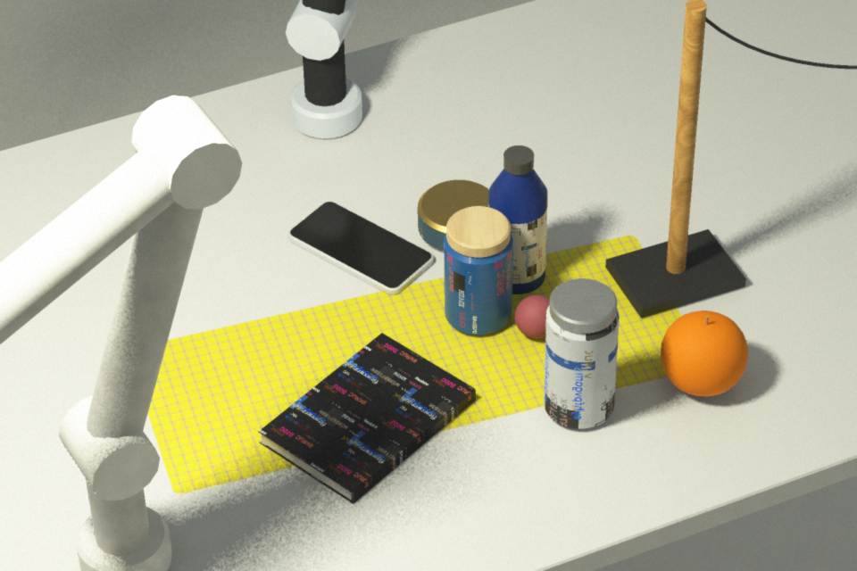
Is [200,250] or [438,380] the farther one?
[200,250]

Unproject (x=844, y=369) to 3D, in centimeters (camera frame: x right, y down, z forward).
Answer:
(40.6, 8.2, 235.7)

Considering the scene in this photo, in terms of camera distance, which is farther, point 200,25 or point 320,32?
point 200,25

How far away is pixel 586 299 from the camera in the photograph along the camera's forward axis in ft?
7.304

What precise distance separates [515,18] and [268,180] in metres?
0.393

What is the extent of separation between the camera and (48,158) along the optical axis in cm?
260.8

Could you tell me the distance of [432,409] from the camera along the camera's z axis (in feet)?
7.550

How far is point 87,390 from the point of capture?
7.706 feet

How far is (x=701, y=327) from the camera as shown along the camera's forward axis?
7.515 ft

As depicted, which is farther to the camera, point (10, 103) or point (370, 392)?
point (10, 103)

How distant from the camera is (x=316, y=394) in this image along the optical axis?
2.318 m

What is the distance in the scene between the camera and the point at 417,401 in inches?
90.96

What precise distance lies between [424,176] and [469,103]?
132mm

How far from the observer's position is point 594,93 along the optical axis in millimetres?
2679

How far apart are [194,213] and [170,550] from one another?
1.261ft

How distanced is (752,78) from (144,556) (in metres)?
0.951

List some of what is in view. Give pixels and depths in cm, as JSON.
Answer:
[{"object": "ball", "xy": [532, 316], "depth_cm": 236.5}, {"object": "phone", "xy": [361, 247], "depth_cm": 248.3}]

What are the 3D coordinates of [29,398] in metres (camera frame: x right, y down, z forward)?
(-0.387, 0.110, 2.342)
